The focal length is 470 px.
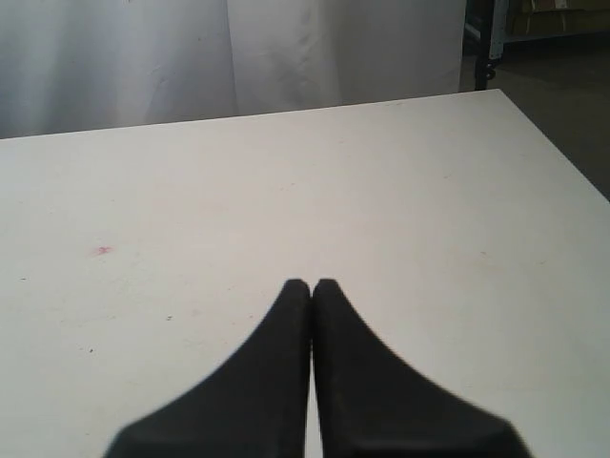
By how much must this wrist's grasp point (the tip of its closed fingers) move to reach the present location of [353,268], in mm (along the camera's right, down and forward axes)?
(40, 16, 276)

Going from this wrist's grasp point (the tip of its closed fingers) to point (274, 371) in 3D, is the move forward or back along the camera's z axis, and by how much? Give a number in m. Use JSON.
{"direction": "back", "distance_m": 0.046}

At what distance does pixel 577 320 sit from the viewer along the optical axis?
1.090ft

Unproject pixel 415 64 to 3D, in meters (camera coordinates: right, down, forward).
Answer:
(0.202, -0.263, 0.859)

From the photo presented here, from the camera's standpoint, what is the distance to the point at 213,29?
0.779 metres

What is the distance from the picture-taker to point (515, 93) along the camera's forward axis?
2.474 meters

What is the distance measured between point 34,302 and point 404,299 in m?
0.306

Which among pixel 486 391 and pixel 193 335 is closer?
pixel 486 391

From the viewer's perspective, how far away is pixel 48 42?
76.5cm

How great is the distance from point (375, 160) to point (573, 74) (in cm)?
258.1

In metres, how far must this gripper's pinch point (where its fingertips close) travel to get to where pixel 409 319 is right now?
0.243

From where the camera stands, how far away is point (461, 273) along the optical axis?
38.0 centimetres

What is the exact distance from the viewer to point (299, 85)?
81.2cm

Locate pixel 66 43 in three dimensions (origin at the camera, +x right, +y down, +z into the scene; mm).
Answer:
(-386, -269, 770)

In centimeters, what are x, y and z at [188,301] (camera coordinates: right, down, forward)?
(-9.4, 7.5, 38.4)

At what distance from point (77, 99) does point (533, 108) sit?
2.153 m

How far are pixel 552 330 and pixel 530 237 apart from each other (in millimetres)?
104

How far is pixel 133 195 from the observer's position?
0.529 metres

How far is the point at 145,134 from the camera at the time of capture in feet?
2.176

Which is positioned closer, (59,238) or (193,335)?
(193,335)

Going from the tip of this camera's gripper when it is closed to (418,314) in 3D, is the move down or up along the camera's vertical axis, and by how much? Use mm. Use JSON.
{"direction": "down", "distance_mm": 44}

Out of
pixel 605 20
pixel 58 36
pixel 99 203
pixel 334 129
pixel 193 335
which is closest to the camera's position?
pixel 193 335

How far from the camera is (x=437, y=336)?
331mm

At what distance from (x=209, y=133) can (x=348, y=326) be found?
58.8cm

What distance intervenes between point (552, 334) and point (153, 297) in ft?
0.991

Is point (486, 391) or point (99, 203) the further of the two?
point (99, 203)

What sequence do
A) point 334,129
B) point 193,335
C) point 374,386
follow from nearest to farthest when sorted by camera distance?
point 374,386
point 193,335
point 334,129
